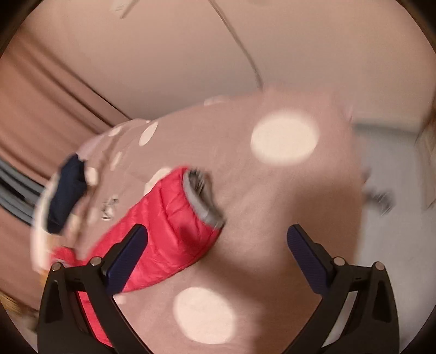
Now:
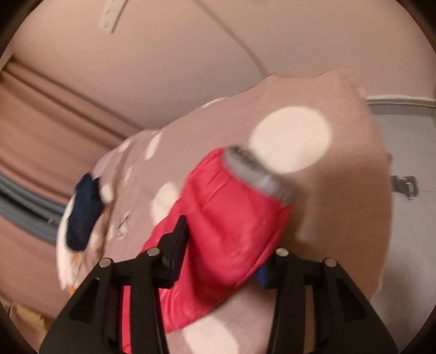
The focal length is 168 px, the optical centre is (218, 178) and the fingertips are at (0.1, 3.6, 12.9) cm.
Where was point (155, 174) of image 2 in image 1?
[149, 160]
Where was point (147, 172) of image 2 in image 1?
[139, 158]
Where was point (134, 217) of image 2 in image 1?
[123, 200]
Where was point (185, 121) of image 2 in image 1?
[183, 115]
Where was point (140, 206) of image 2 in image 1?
[131, 190]
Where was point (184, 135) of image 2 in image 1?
[181, 127]
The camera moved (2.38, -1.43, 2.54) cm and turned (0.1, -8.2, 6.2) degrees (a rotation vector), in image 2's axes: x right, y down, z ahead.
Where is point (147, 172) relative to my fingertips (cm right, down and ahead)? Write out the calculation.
Same point in image 1: (139, 158)
Lens distortion: too large to triangulate
Depth by eye ≈ 32.8 cm
Right of the camera ≈ -14.8 cm
Down from the camera ≈ -1.2 cm
Offset = (right, down, depth) - fingertips = (-14.8, -1.2, 32.8) - (0.1, 3.6, 12.9) = (-14.9, -4.8, 19.9) cm
Would the fingertips close on that exact spot? no
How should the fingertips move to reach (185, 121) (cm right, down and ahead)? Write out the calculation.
Same point in image 1: (183, 115)
Lens distortion: too large to triangulate
Depth by eye ≈ 28.9 cm
Right of the camera ≈ -5.9 cm
Down from the camera ≈ -10.2 cm
Offset = (right, down, depth) - fingertips = (-5.9, -10.2, 28.9) - (0.1, 3.6, 12.9) = (-6.0, -13.8, 16.0) cm
Would the fingertips close on that exact spot? no
